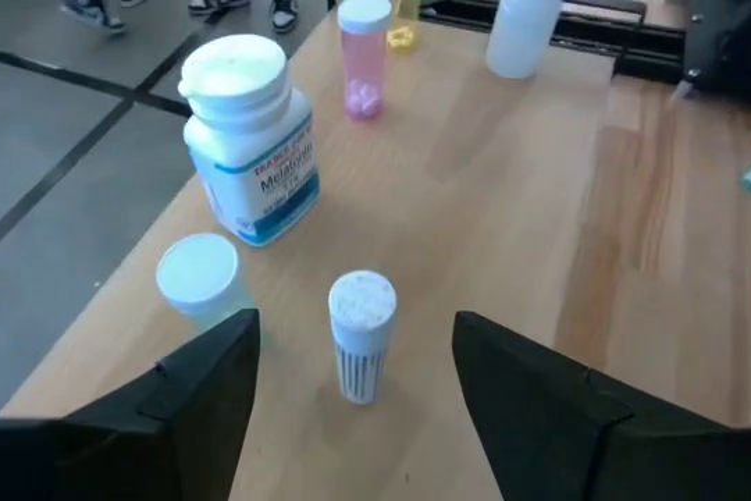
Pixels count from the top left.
To slide the pink bottle at 363,36 horizontally in the image until it touches the white cap at 196,276, which way does the pink bottle at 363,36 move, right or left? Answer: left
If the photo were cut vertically halfway between the white cap at 196,276 and the pink bottle at 363,36, would the pink bottle at 363,36 be on the left or right piece? Answer: right
Someone ordered these by distance from the lens, farthest first: the white cap at 196,276, then the pink bottle at 363,36. Is that wrong or correct? Answer: wrong
If y counts upward from the bottom of the image, does min(y of the pink bottle at 363,36, y of the white cap at 196,276) equal the y of the pink bottle at 363,36? Answer: no
